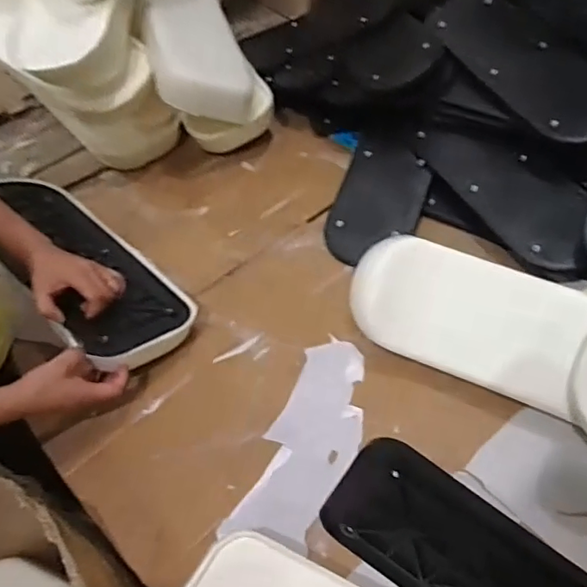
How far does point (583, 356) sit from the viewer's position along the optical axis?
0.534 meters

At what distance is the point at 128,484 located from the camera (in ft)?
2.351

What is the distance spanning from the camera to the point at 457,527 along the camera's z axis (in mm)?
381

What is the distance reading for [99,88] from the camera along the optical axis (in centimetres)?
101.4

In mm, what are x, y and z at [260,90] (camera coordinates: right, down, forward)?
(-46, -347, 1060)

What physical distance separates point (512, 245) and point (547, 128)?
186 mm

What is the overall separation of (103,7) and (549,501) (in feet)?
3.254

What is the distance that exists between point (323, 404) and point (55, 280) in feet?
1.253

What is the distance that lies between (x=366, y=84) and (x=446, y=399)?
1.983 feet

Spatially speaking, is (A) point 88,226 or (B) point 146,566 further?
(A) point 88,226

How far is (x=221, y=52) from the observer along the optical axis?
3.452 feet

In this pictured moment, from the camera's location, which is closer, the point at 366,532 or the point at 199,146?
the point at 366,532

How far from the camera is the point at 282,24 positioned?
1287 millimetres

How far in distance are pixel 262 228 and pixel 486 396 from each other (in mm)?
480

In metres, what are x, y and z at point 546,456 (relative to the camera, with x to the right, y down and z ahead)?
(0.324, 0.207, 0.635)

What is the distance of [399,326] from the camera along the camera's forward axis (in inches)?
28.63

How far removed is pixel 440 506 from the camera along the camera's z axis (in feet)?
1.254

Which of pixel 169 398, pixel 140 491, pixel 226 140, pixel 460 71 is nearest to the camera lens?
pixel 140 491

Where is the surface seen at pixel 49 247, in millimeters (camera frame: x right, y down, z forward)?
(-317, -51, 814)

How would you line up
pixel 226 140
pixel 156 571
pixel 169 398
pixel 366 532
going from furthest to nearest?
pixel 226 140
pixel 169 398
pixel 156 571
pixel 366 532

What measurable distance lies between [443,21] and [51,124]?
752 millimetres

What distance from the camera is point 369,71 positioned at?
103.1cm

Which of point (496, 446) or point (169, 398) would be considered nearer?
point (496, 446)
